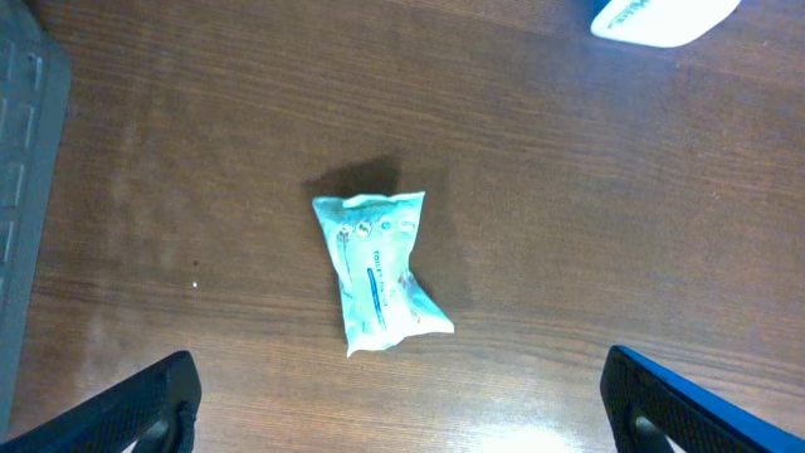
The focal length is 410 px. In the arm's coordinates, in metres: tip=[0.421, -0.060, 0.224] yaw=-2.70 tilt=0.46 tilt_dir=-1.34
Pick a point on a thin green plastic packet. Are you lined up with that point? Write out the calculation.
Thin green plastic packet: at (370, 222)
Spot straight below the gripper: (373, 272)
Offset right in the picture ~ -0.002 m
Offset up in the picture ~ 0.035 m
Picture right, in the arm's axes = (cos(yaw), sin(yaw)) = (cos(-2.70), sin(-2.70)) = (-0.904, -0.427)
Picture up, in the arm's axes = (-sin(yaw), cos(yaw)) = (0.427, -0.904)
Move = offset right * picture right + offset up * picture up = -0.002 * (-0.904, -0.427) + 0.035 * (0.427, -0.904) = (0.017, -0.031) m
Target = tip + move = (0.421, -0.060) + (0.017, -0.031) = (0.438, -0.091) m
Length of the move = sqrt(0.017**2 + (-0.031)**2) = 0.035 m
Lined up (within 0.02 m)? 0.035 >= 0.02, so no
